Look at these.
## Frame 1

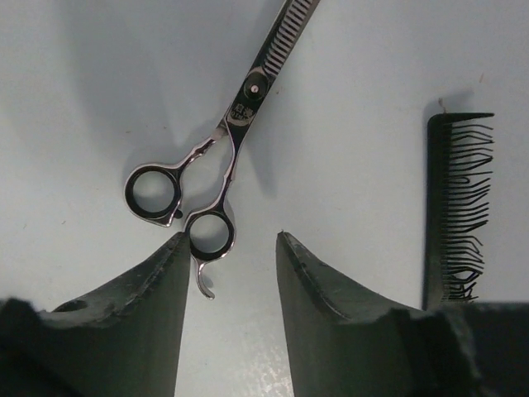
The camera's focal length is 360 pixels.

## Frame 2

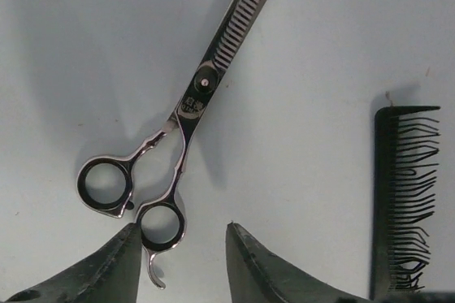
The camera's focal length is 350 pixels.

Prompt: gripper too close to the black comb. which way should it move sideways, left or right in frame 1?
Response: left

